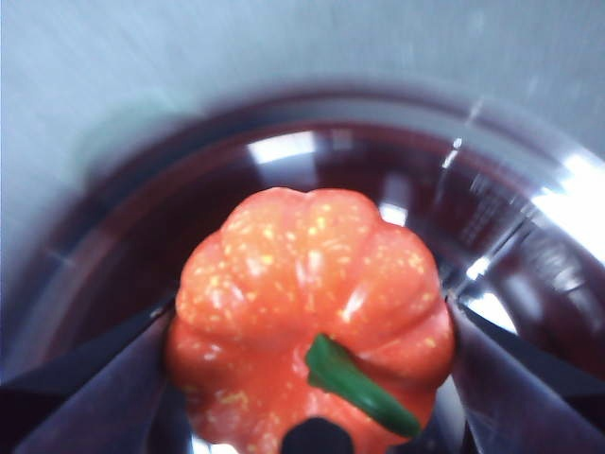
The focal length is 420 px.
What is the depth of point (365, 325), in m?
0.104
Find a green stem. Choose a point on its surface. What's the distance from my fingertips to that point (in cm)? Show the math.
Where the fingertips would meet: pixel (309, 307), depth: about 13.4 cm
Green stem: pixel (335, 373), depth: about 9.0 cm
Ahead = object depth - fingertip depth = 9.0 - 13.4 = -4.4 cm
Right of the fingertips: about 0.5 cm
Down from the fingertips: about 0.5 cm
Distance = sqrt(ahead^2 + right^2 + down^2) = sqrt((-4.4)^2 + 0.5^2 + 0.5^2) = 4.5 cm
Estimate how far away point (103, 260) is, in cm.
19.0
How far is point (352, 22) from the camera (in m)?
0.381
